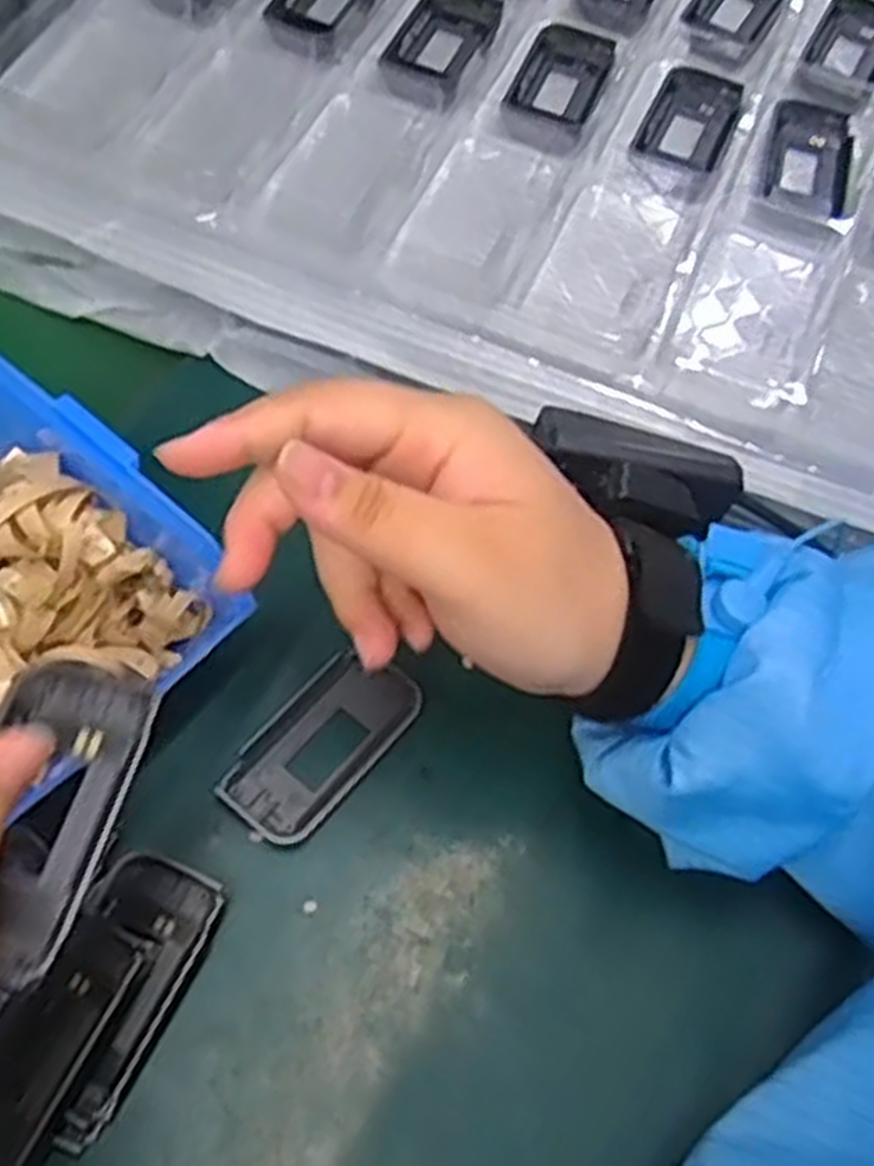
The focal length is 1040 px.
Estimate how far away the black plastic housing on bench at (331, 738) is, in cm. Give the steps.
Edge pixels: (397, 667), (249, 829)
True span ≈ 8.0 cm
Span in pixels = √((397 − 249)² + (829 − 667)²) = 219 px
Depth = focal length × true span / span in pixels = 1040 × 8.0 / 219 = 38.0 cm
